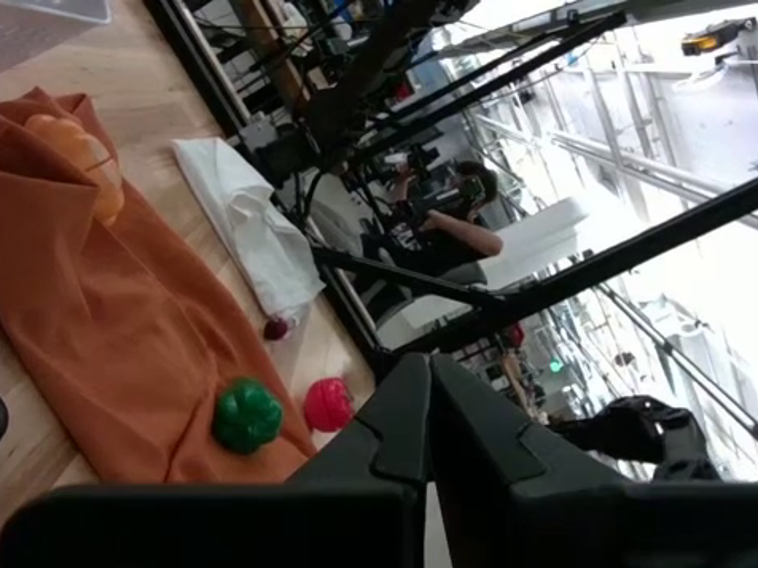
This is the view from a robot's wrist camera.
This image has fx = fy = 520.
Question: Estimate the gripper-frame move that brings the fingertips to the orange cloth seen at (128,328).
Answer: 17.2 cm left, 7.5 cm down and 19.3 cm forward

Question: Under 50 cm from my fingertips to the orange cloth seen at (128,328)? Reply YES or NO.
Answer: YES

